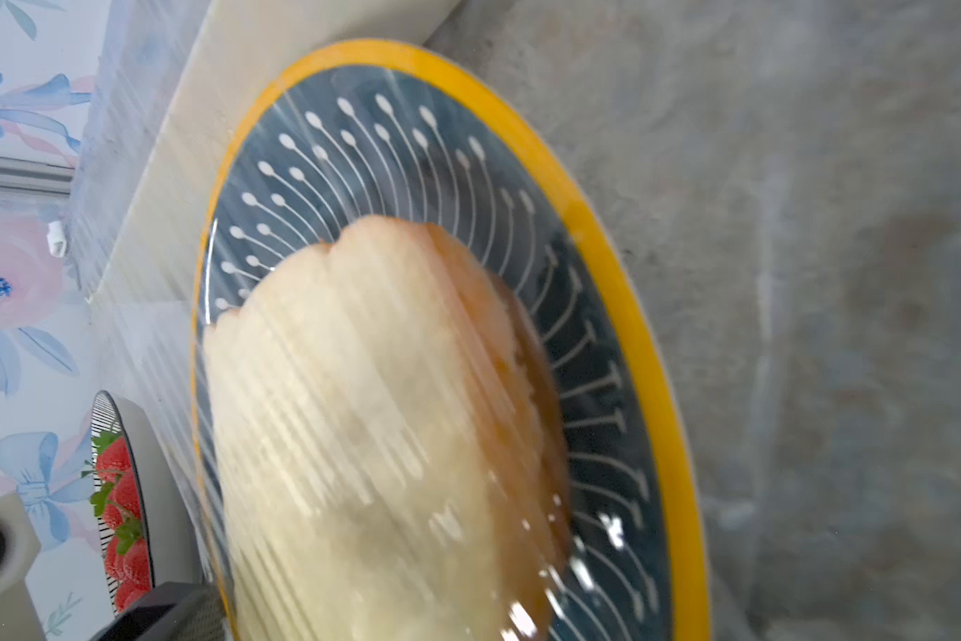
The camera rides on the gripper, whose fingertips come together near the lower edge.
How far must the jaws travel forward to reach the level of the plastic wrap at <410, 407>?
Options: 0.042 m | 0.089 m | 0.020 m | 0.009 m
0.020 m
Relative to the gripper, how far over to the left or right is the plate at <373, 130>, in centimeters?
Left by 2.0 cm.
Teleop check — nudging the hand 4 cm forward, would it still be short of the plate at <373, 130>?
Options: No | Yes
Yes
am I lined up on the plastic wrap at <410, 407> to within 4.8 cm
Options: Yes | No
Yes
